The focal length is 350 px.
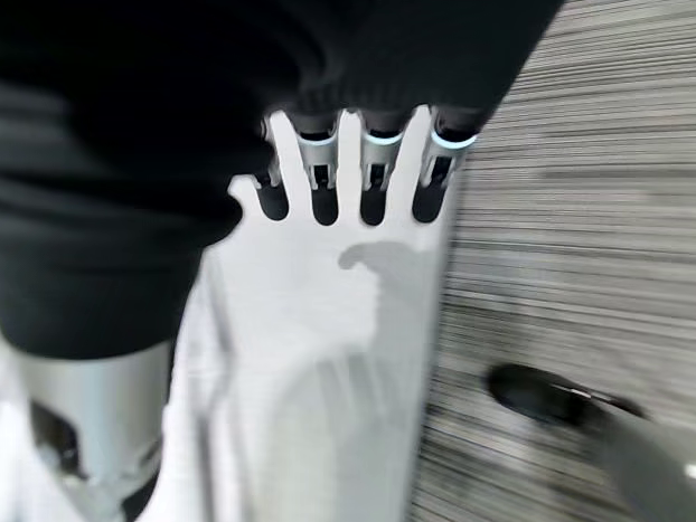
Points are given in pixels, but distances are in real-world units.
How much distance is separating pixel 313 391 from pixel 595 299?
399 mm

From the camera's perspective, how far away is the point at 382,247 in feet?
1.15

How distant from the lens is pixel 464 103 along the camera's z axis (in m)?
0.08

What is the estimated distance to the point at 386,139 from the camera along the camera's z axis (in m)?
0.15

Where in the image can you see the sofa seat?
(314, 362)

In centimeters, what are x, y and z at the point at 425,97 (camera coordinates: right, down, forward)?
(1.7, -3.6, 8.1)

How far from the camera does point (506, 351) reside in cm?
51.3

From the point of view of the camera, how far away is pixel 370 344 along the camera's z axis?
1.066ft

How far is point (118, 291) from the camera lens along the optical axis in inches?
2.74

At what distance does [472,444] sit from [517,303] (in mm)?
213

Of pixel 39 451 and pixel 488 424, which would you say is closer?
pixel 39 451

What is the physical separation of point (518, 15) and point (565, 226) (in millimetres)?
533

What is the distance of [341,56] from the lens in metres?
0.07

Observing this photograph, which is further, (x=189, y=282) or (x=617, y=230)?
(x=617, y=230)

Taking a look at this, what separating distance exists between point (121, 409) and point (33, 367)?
2.1 centimetres

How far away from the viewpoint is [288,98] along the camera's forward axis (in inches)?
2.63

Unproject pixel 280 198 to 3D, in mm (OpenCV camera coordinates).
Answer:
(-30, -28, 157)
